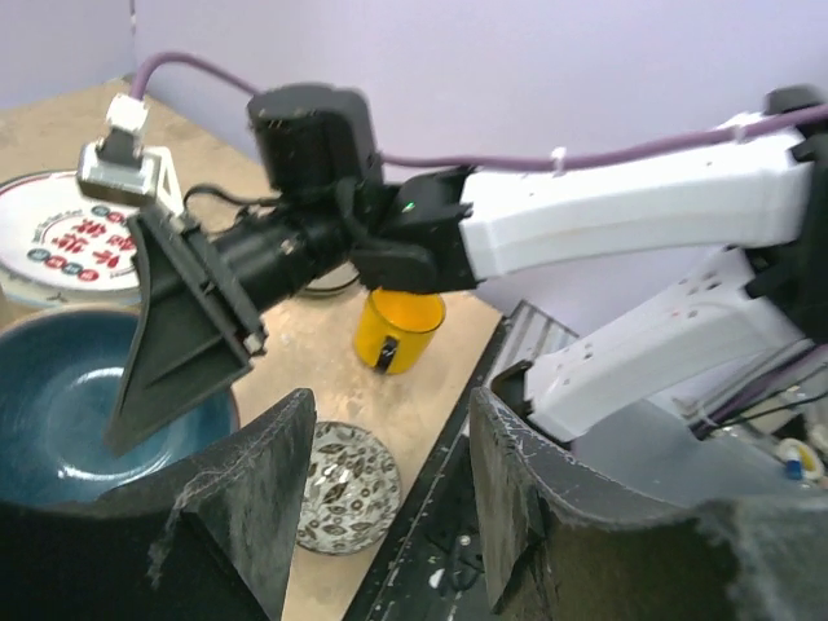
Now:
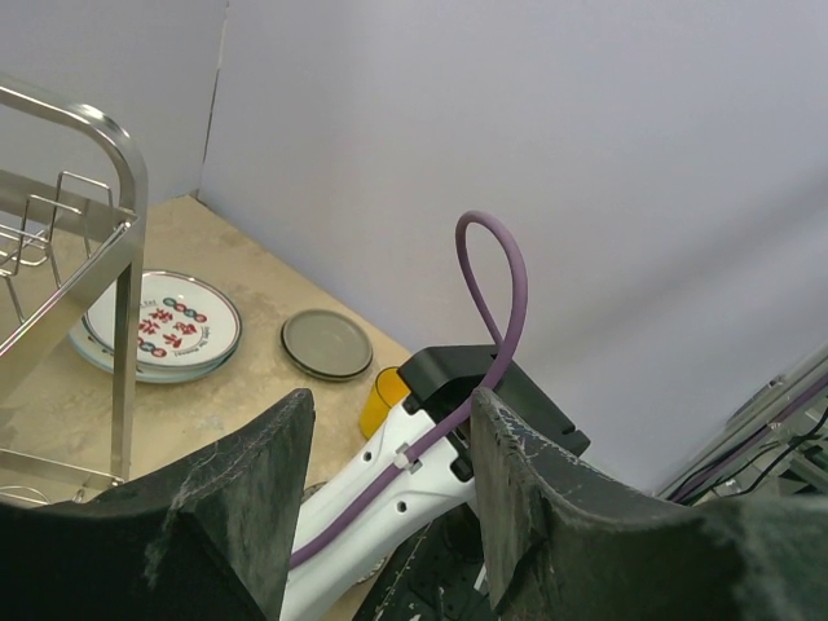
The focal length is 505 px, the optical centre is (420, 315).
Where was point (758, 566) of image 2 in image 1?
on the gripper
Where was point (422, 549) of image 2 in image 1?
[440, 490]
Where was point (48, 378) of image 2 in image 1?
out of view
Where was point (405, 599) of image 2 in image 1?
[424, 553]
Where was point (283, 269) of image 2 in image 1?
[249, 166]
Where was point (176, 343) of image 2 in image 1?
[112, 262]
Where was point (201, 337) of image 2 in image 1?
hidden
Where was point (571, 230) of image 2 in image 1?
[611, 82]
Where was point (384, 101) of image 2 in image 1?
out of view
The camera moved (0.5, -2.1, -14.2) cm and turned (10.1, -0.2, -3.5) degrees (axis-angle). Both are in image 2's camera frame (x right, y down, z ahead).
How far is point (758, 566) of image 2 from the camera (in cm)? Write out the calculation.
In image 1: it moves with the camera, so can't triangulate
Depth ≈ 3.1 cm
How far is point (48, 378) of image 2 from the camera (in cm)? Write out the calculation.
In image 1: out of view, so can't triangulate
Depth ≈ 59.3 cm
